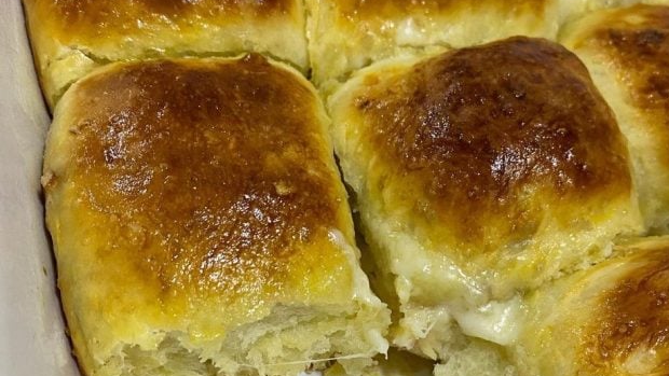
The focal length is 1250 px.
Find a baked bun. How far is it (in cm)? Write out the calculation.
Pixel: (202, 230)
Edge pixels: (124, 65), (270, 375)
Apparent span = √((270 - 124)² + (375 - 65)²) = 343 px
Physical span ≈ 7.8 cm
Depth = focal length · physical span / apparent span = 1250 · 7.8 / 343 = 28.4 cm
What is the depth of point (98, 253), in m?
0.28
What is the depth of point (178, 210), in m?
0.28
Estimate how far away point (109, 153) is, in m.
0.28
